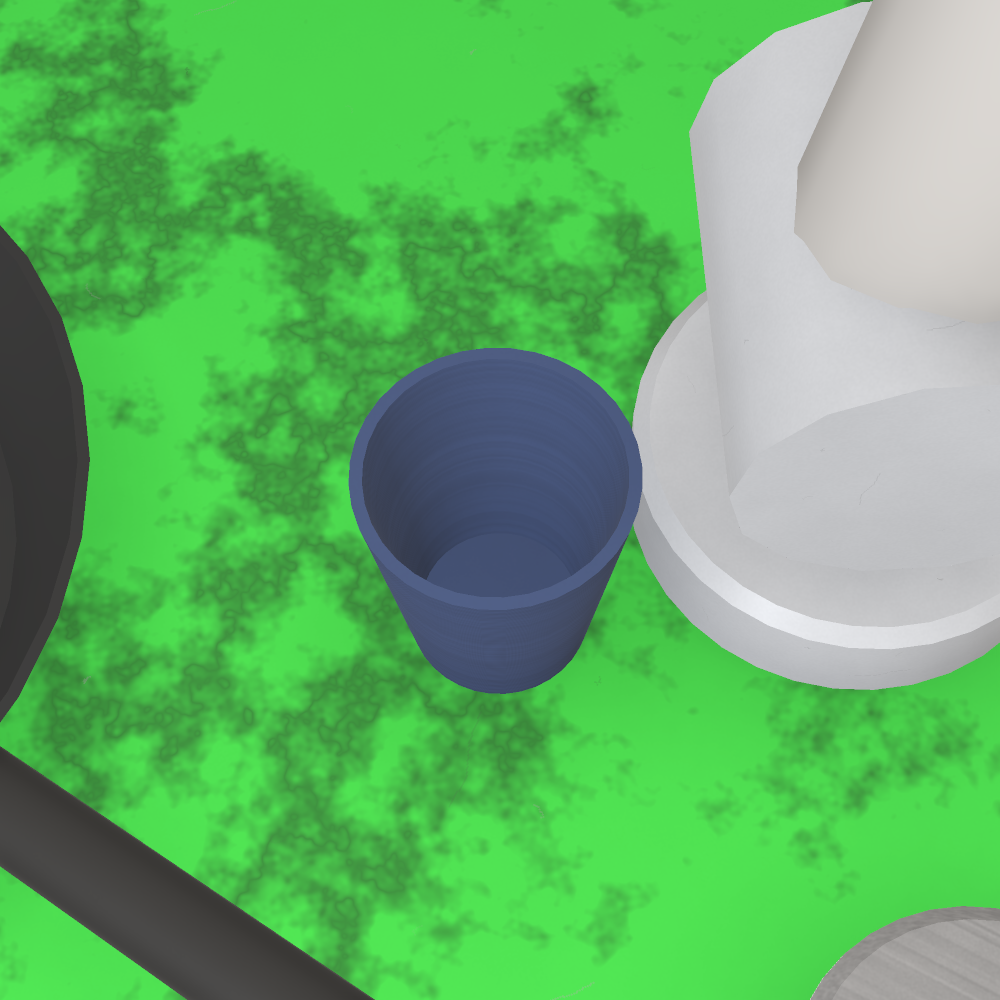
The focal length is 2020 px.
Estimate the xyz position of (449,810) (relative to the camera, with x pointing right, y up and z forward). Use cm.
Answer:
(-1.2, -7.6, 49.6)

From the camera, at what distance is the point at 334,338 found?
0.556 metres

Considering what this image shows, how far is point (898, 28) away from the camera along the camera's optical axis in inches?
14.00

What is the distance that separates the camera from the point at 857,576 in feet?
1.589

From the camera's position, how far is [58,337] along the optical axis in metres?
0.505

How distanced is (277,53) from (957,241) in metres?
0.285

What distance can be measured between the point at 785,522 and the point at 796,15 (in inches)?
8.87

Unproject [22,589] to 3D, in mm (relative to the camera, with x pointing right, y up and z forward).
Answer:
(-120, -22, 507)

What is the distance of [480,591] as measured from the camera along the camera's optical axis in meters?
0.518

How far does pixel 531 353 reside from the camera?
46.4 centimetres

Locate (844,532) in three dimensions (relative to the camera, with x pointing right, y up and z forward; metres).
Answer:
(0.076, -0.007, 0.444)

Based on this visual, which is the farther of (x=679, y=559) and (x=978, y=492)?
(x=679, y=559)

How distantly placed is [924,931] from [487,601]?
12.2cm

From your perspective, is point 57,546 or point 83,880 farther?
point 57,546

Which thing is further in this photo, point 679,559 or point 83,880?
point 679,559

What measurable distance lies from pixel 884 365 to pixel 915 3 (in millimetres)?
74

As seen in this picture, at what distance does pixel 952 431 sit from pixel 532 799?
0.152 m

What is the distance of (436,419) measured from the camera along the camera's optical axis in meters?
0.477

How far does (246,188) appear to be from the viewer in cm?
57.8

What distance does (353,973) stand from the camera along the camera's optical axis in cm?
47.9
